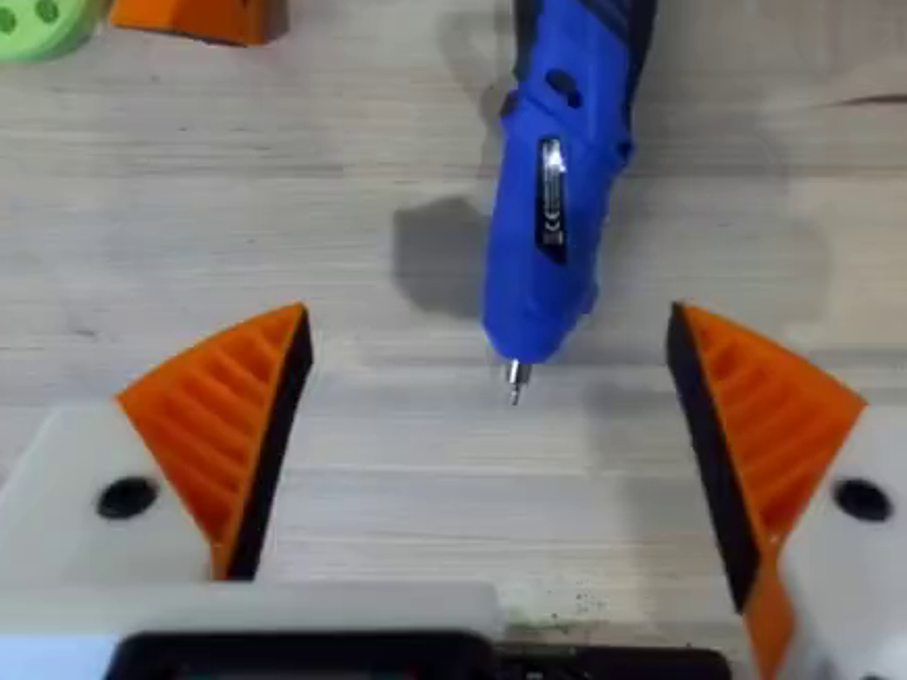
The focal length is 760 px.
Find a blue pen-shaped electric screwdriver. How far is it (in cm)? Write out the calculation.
Position in the image: (585, 15)
Opposite edges: (505, 158), (621, 171)
Apparent span = √((621 − 505)² + (171 − 158)²) = 117 px
Real span ≈ 4.7 cm
Depth = focal length × real span ÷ apparent span = 760 × 4.7 ÷ 117 = 30.5 cm
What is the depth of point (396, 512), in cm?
38.7
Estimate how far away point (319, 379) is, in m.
0.37
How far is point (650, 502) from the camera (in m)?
0.38
